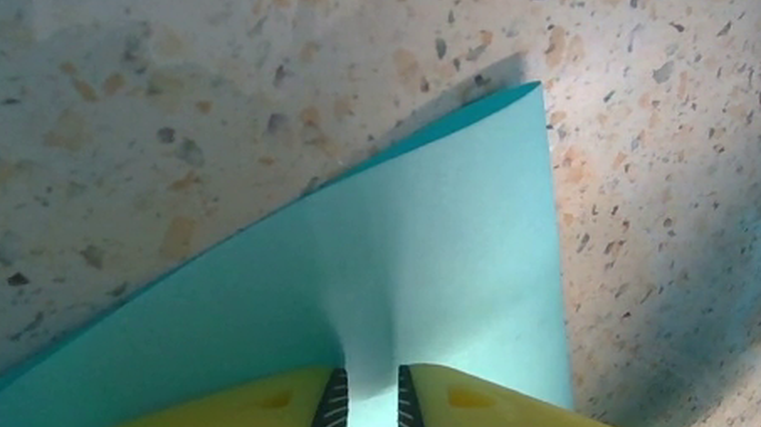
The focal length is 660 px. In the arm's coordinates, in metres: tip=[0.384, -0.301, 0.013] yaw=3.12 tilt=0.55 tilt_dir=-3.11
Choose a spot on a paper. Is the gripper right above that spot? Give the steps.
Paper: pixel (442, 256)
Going straight down, the gripper lands at: (359, 384)
Offset right in the picture: about 0.014 m
Offset up in the picture: about 0.018 m
Picture right, in the arm's axes = (cos(yaw), sin(yaw)) = (cos(3.12), sin(3.12)) = (-1.000, 0.022)
Picture up, in the arm's axes = (-sin(yaw), cos(yaw)) = (-0.022, -1.000)
Move = offset right * picture right + offset up * picture up = 0.014 * (-1.000, 0.022) + 0.018 * (-0.022, -1.000) = (-0.014, -0.018) m
Goal = tip + move = (0.384, -0.301) + (-0.014, -0.018) = (0.370, -0.319) m
Distance to move = sqrt((-0.014)^2 + (-0.018)^2) = 0.023 m
Lined up (within 0.02 m)? 0.023 >= 0.02, so no
